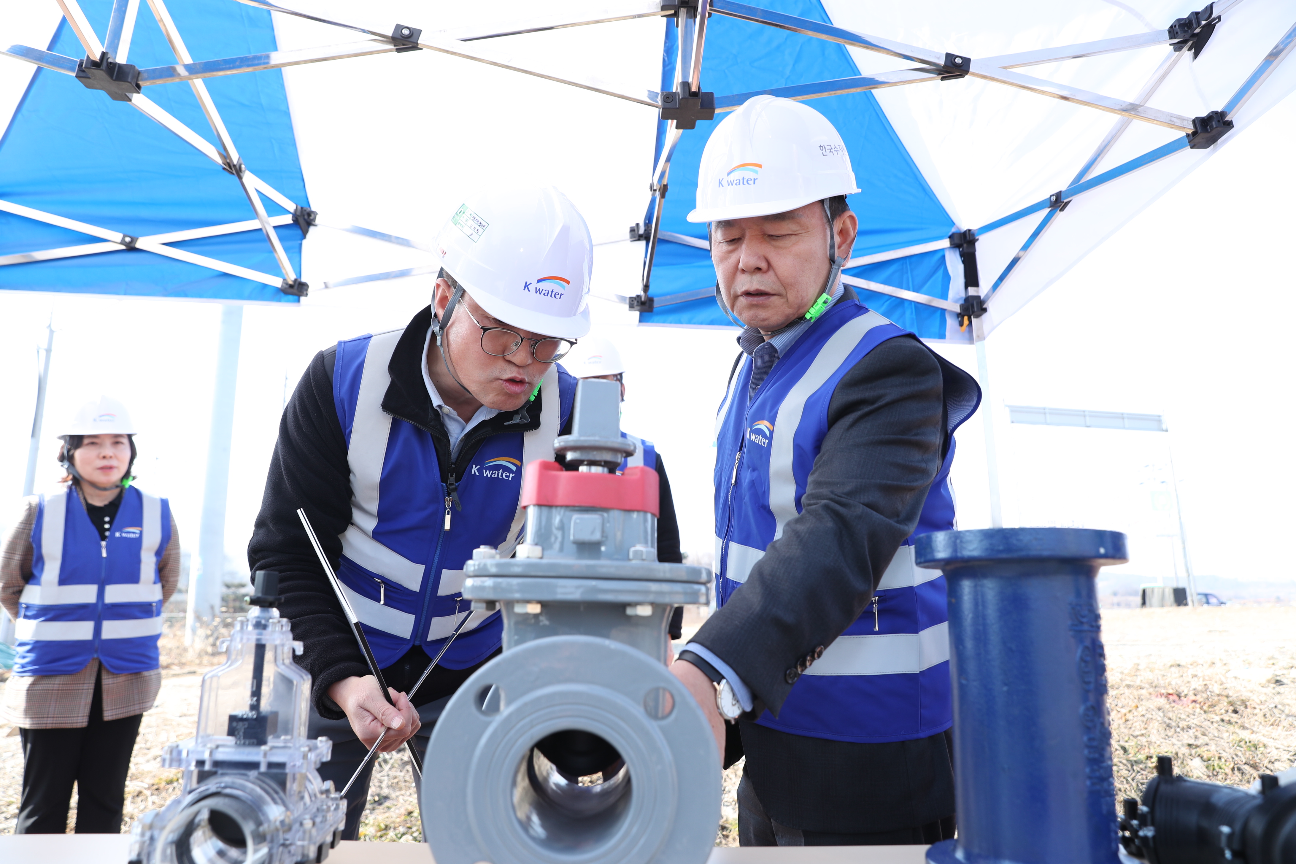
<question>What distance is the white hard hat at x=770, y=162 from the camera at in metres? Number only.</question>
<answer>1.62</answer>
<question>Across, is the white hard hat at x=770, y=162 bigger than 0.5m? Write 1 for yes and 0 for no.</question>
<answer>0</answer>
